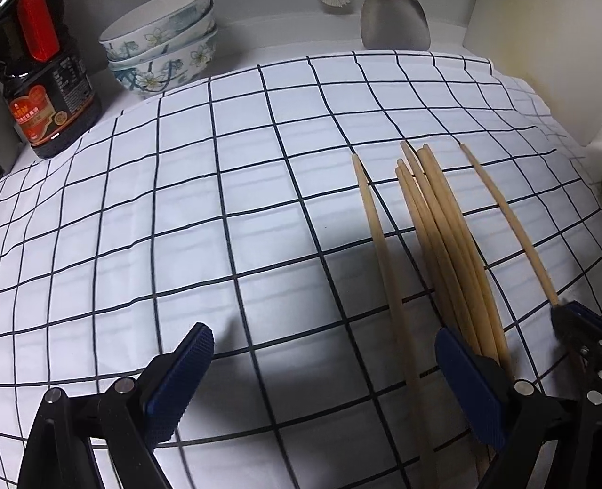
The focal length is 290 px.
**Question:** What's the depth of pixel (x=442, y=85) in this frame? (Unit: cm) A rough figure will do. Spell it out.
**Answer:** Twenty-four centimetres.

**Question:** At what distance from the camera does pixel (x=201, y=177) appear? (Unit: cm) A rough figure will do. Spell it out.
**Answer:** Nineteen centimetres.

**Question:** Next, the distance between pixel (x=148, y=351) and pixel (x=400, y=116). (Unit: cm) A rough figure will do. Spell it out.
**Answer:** Twenty-five centimetres.

